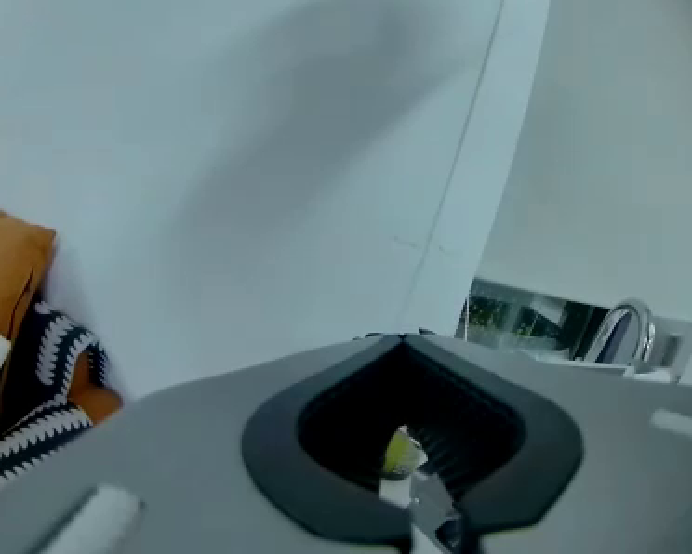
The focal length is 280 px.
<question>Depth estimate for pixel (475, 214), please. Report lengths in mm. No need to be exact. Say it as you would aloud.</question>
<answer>three hundred eighty-eight millimetres</answer>
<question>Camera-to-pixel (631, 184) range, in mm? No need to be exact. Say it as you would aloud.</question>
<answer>five hundred ten millimetres</answer>
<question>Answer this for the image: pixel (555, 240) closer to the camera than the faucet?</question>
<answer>no</answer>
